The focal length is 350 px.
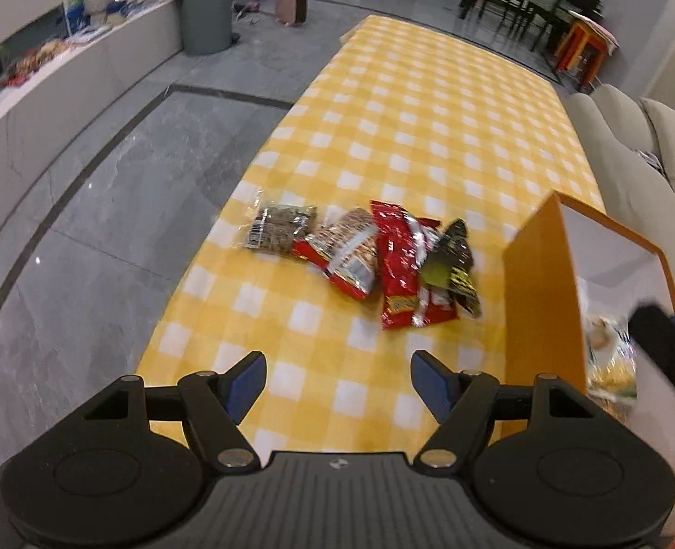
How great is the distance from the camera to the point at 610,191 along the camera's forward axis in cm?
66.6

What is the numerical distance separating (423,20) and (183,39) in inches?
70.55

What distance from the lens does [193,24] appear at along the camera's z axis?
45.05 inches

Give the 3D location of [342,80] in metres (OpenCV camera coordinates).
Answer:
(0.008, -0.338, 0.536)

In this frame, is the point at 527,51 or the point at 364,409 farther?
the point at 527,51

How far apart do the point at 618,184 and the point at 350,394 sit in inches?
34.08

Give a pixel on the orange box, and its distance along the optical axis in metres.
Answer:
(542, 290), 0.281 metres

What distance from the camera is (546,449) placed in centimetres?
5.6

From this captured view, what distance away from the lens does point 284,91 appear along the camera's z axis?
1167mm

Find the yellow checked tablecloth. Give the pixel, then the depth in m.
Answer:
(429, 119), 0.508 m

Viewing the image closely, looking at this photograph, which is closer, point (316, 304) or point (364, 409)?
point (364, 409)

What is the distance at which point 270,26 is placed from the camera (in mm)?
1528

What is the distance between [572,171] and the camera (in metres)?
0.524

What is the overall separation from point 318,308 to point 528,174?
1.356 feet

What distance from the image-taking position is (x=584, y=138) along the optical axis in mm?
815

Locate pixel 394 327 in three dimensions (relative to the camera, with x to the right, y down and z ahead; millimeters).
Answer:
(51, 47, 303)

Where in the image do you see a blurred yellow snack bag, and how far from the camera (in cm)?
(612, 359), 27.9 cm

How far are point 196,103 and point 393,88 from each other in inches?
33.93

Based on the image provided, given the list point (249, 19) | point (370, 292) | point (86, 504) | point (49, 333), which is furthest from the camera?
point (249, 19)

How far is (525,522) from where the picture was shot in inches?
1.54
